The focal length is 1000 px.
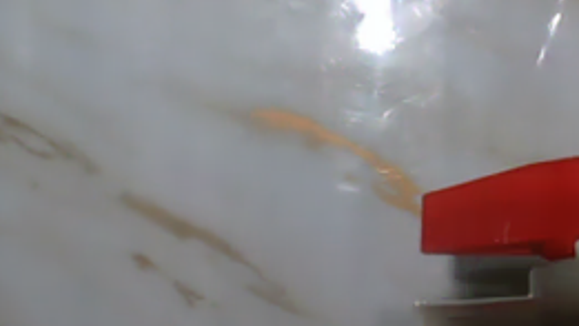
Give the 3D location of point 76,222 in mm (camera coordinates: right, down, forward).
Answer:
(-103, 29, 514)

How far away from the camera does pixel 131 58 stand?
507 mm

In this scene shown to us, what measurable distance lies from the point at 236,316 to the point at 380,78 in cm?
13.7

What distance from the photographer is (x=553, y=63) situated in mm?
483

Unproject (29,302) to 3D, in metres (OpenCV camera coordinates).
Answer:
(-0.125, 0.068, 0.519)

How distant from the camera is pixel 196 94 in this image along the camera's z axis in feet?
1.655

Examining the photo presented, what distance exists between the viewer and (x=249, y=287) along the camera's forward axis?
506 mm

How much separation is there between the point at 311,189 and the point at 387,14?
0.310ft

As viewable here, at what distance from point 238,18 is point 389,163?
103 millimetres

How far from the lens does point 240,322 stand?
1.664 ft

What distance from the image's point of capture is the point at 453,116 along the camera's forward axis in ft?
1.608

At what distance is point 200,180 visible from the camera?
0.506m

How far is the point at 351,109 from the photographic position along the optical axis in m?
0.496

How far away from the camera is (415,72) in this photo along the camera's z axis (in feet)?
1.611

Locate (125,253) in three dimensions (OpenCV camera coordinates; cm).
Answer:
(-7.9, 4.4, 51.2)

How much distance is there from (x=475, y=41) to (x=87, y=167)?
20.1 centimetres
